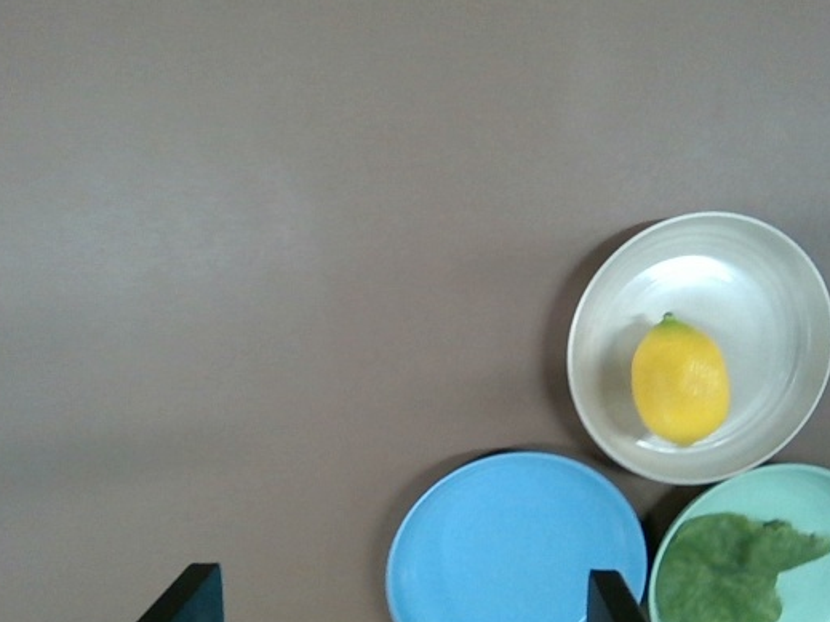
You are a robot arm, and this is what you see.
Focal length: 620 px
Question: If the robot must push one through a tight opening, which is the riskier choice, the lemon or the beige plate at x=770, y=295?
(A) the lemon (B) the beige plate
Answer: B

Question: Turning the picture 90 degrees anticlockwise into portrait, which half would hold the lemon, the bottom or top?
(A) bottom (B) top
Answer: B

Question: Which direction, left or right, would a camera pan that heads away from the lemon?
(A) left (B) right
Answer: A

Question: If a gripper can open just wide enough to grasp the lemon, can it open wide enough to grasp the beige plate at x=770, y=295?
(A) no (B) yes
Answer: A

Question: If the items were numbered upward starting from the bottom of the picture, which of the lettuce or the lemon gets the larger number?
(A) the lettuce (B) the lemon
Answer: B

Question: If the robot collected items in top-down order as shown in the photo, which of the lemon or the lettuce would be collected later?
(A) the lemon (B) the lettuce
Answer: B

